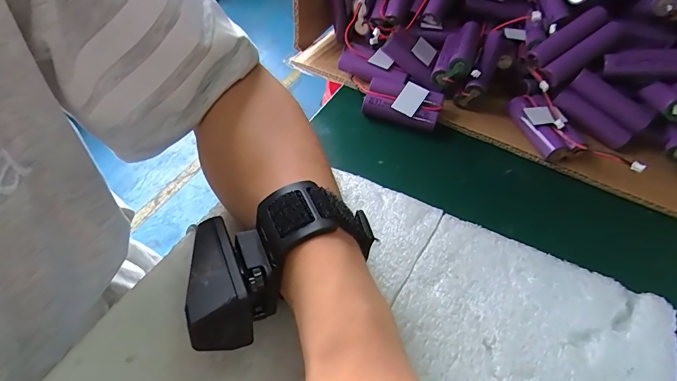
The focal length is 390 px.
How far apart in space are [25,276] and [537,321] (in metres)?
0.28

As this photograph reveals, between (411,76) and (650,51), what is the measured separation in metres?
0.19

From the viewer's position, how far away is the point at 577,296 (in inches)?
8.99

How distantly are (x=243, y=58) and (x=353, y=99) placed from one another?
5.19 inches

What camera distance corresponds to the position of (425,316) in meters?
0.22

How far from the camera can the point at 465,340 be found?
0.690 feet

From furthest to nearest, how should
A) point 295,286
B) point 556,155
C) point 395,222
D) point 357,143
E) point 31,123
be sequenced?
point 357,143, point 556,155, point 395,222, point 31,123, point 295,286

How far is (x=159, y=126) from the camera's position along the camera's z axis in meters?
0.25

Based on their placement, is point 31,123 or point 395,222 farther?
point 395,222

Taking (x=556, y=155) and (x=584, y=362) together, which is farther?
(x=556, y=155)

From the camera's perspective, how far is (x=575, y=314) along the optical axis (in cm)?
22.1

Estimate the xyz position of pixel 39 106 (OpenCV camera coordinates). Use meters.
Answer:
(-0.147, -0.041, 0.191)

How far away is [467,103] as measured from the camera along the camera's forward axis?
0.34m

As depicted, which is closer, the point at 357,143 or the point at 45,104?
the point at 45,104

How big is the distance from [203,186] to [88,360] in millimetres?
1097

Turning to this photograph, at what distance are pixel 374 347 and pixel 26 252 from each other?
0.639 ft

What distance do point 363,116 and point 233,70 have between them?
13.3cm

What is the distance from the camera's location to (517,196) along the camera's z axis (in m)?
0.34

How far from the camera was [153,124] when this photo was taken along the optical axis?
0.822 feet

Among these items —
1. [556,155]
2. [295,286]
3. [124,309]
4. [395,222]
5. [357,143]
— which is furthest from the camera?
[357,143]

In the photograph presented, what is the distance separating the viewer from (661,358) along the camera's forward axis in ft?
0.68

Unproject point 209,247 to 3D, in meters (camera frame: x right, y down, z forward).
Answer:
(-0.067, 0.030, 0.203)

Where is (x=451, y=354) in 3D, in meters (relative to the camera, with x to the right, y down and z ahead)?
(0.060, 0.087, 0.205)
